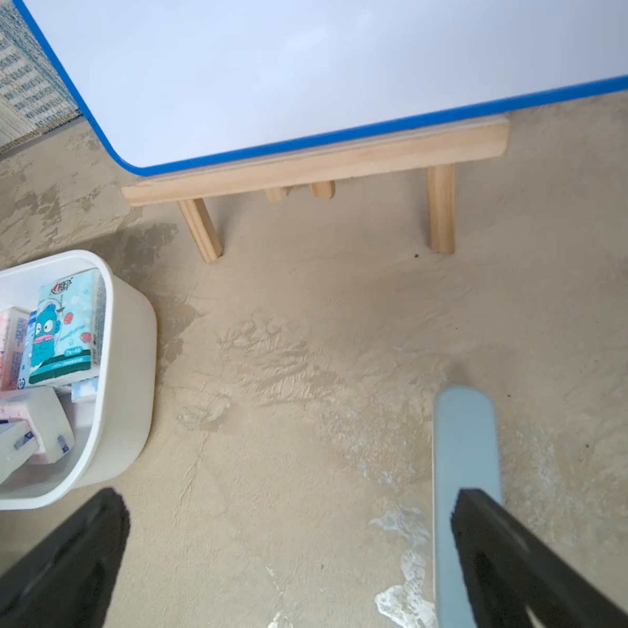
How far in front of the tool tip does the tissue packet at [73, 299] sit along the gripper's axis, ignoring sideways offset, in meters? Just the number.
0.175
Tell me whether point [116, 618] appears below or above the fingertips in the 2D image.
below
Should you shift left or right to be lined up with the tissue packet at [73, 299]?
left
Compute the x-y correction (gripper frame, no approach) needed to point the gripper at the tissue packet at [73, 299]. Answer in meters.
left 0.164, down 0.023
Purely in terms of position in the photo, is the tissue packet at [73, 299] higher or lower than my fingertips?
higher
